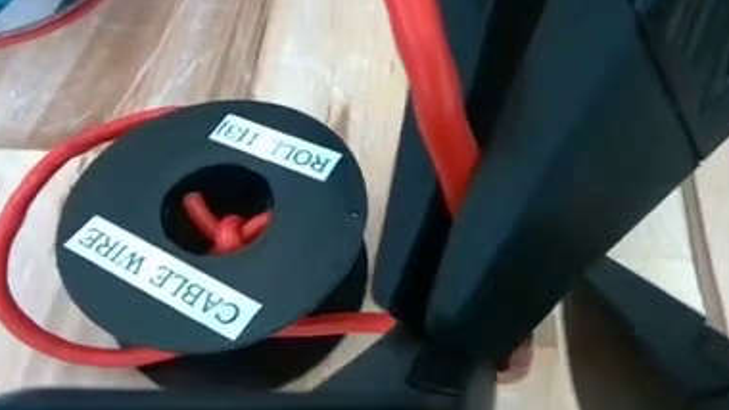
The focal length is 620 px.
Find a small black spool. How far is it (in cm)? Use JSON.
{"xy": [213, 150], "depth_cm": 15.0}
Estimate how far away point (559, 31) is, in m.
0.062
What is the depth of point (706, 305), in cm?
17.6
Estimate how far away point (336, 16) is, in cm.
23.5
